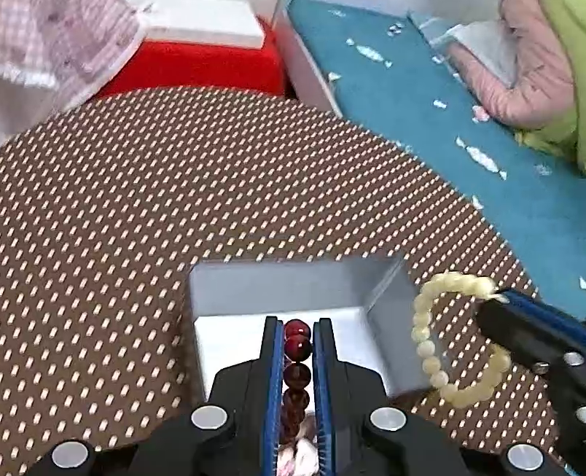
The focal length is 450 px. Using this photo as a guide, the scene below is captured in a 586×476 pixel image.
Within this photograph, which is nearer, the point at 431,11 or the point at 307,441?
the point at 307,441

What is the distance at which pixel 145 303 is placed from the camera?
0.296 meters

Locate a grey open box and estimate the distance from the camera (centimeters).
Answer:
(373,285), 31.6 centimeters

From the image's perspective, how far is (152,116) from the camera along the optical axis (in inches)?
16.73

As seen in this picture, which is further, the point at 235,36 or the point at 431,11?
the point at 431,11

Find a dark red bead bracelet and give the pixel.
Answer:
(297, 384)

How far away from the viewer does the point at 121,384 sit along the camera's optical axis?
25.5 cm

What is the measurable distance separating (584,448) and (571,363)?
3.5 centimetres

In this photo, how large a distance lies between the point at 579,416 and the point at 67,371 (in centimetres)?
27.0

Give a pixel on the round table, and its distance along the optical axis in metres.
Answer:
(63, 274), 0.290 metres

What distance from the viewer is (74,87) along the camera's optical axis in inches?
42.81

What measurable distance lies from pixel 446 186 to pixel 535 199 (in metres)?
0.759

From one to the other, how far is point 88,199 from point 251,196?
141 millimetres

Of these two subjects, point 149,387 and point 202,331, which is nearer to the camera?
point 149,387

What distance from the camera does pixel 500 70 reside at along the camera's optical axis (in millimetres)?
1293

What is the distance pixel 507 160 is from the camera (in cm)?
116.3

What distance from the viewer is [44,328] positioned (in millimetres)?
260

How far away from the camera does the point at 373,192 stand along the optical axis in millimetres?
442

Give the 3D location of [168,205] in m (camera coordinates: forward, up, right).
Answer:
(0.358, 0.026, -0.102)

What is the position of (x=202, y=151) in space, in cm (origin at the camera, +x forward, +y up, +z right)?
(41.3, 8.2, -8.6)
